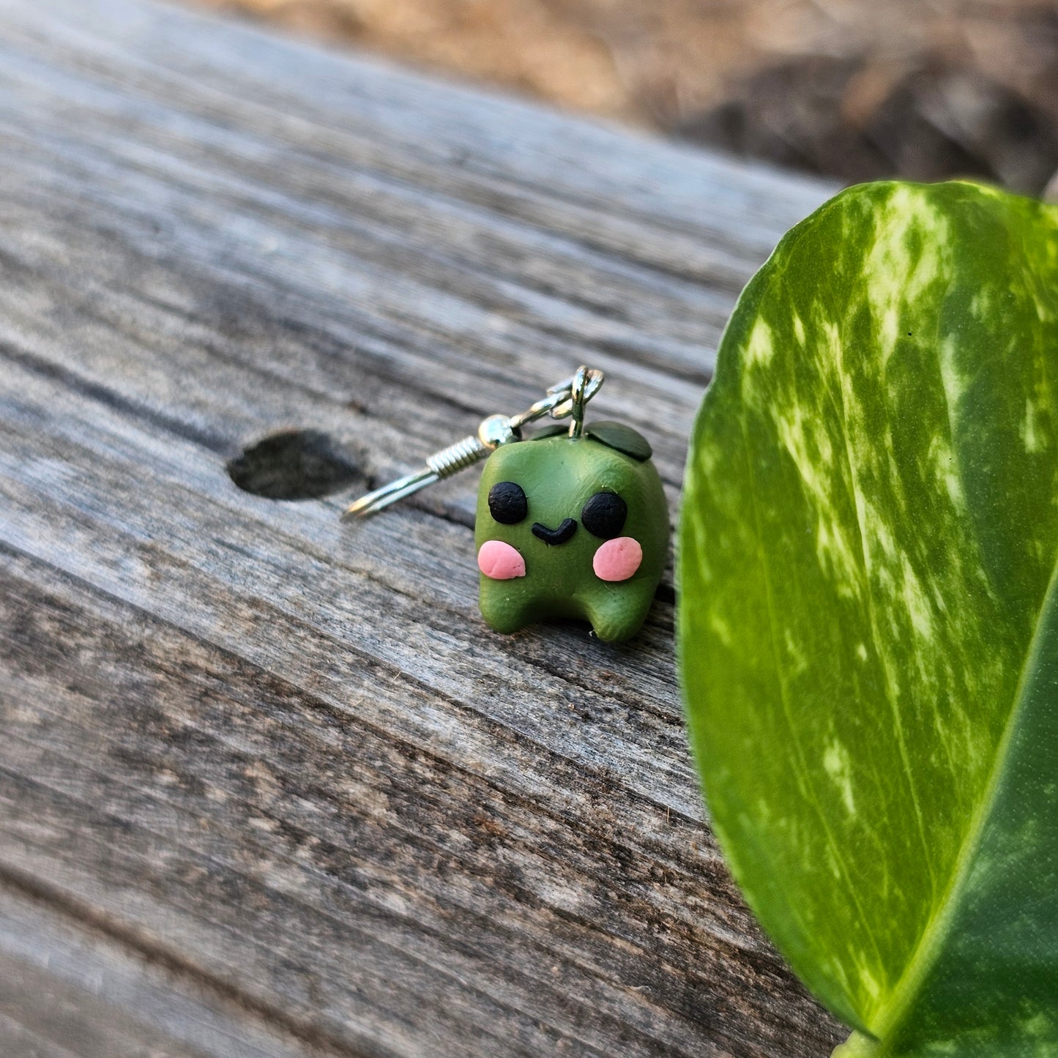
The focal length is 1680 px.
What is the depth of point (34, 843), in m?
0.103
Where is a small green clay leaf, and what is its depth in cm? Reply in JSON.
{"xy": [620, 438], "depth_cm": 12.1}
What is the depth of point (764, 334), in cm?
9.5
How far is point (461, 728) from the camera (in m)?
0.112
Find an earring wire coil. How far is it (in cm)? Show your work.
Position in the image: (487, 441)
Edges: (342, 520), (604, 378)
Span in the image = √((604 − 342)² + (520 − 378)²) = 298 px
Physical span ≈ 2.3 cm
Distance from the camera = focal length × physical span / span in the image = 1680 × 2.3 / 298 = 13.0 cm
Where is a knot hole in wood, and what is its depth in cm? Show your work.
Position in the image: (294, 466)
Edges: (225, 468), (356, 466)
Span in the image = √((356 − 225)² + (468 − 466)²) = 131 px
Physical span ≈ 1.1 cm
Distance from the camera = focal length × physical span / span in the image = 1680 × 1.1 / 131 = 14.1 cm
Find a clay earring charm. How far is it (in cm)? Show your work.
Position in the image: (559, 513)
Edges: (470, 437), (651, 599)
Span in the image = √((651 − 470)² + (599 − 437)²) = 243 px
Physical span ≈ 1.7 cm
Distance from the camera = focal length × physical span / span in the image = 1680 × 1.7 / 243 = 11.8 cm
